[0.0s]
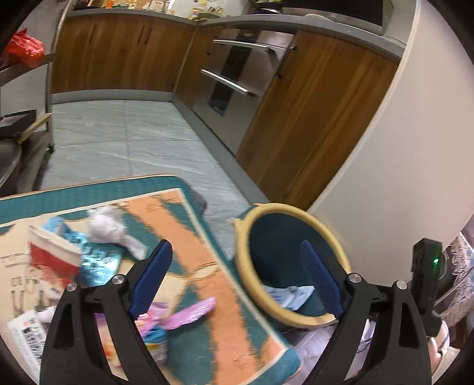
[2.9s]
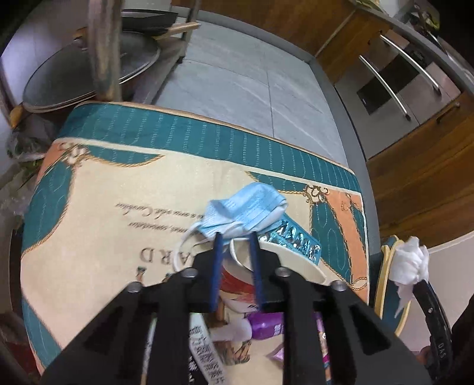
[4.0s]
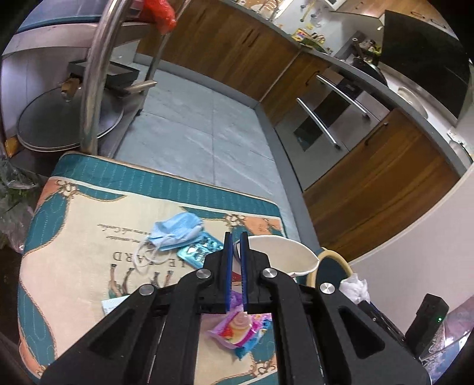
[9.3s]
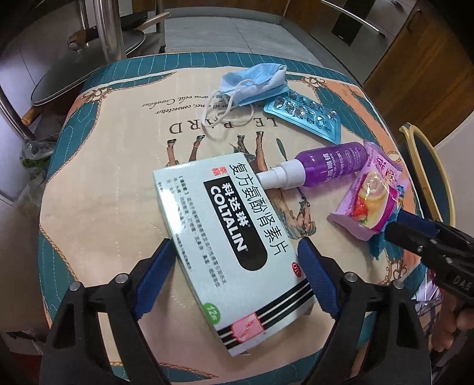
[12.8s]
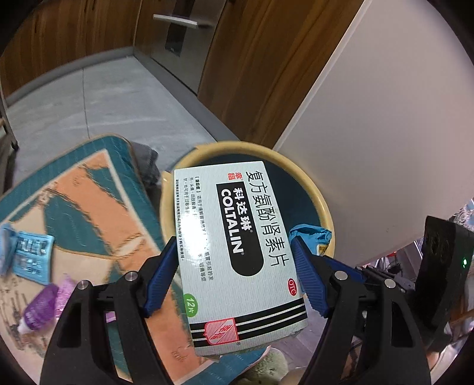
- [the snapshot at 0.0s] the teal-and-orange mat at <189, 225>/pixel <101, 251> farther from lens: The teal-and-orange mat at <189, 225>
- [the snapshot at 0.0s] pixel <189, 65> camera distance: 111.0 cm
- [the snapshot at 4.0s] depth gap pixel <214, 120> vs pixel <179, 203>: 75.1 cm
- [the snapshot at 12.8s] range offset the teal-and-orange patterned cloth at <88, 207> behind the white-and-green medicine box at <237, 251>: 8.4 cm
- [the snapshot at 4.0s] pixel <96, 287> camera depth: 16.2 cm
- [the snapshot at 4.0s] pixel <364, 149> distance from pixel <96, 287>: 89.5 cm
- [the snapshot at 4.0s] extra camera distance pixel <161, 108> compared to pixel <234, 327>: 64.9 cm
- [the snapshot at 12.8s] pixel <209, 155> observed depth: 26.8 cm
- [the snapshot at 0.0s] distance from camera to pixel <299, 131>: 53.2 cm
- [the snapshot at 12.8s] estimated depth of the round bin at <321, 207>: 28.1 cm
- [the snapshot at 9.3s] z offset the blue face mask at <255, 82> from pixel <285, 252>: 5.5 cm
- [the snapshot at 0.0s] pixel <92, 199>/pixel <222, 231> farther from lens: Pixel <222, 231>
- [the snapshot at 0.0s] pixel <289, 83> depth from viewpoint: 52.6 cm
